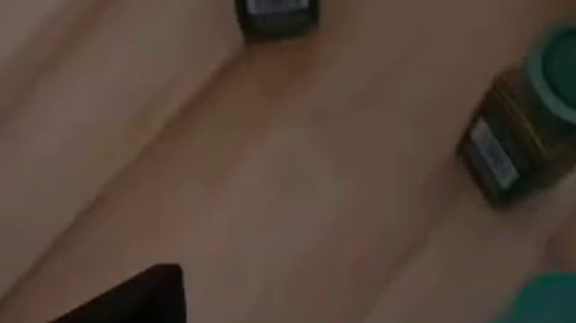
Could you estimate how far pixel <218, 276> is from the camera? 32.5 centimetres
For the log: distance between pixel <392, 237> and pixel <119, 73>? 16.6 centimetres
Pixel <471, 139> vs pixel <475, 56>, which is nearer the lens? Pixel <471, 139>
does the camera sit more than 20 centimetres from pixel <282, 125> Yes
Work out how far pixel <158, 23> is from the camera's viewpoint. 36.8 centimetres
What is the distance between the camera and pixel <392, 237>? 32.7 centimetres
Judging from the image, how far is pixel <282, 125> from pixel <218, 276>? 8.3 centimetres
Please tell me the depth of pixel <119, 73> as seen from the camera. 36.0 centimetres
